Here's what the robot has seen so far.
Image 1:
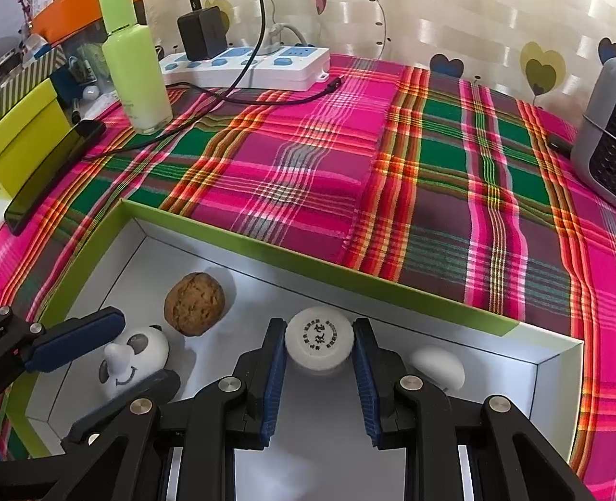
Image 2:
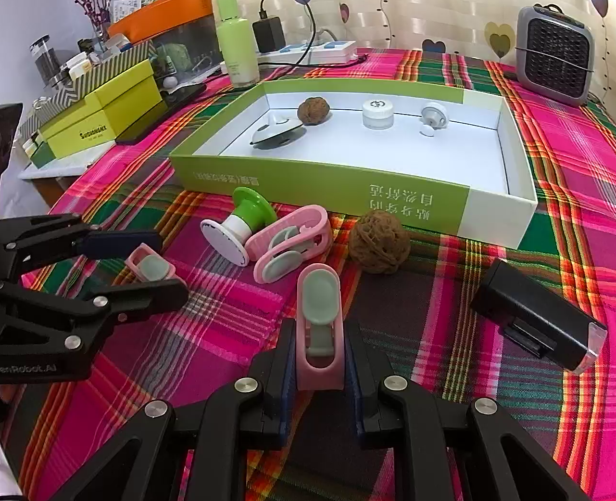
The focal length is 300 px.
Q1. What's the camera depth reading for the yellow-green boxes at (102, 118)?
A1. 36.4 centimetres

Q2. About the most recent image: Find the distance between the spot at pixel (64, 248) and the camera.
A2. 13.8 centimetres

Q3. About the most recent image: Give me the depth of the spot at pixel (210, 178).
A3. 19.7 centimetres

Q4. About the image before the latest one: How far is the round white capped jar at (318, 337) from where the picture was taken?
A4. 10.8 centimetres

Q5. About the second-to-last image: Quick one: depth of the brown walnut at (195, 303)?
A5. 11.9 centimetres

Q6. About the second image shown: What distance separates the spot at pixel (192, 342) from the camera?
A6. 13.7 centimetres

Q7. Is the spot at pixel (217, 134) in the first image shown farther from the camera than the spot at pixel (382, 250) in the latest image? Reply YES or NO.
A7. YES

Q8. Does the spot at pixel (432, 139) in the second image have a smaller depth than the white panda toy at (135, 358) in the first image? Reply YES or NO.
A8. NO

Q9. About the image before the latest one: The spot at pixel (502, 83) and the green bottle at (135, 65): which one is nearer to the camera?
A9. The green bottle at (135, 65)

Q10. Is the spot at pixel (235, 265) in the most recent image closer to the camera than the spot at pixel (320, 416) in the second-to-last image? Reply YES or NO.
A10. NO

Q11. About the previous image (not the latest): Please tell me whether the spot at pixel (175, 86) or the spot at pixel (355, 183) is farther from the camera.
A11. The spot at pixel (175, 86)

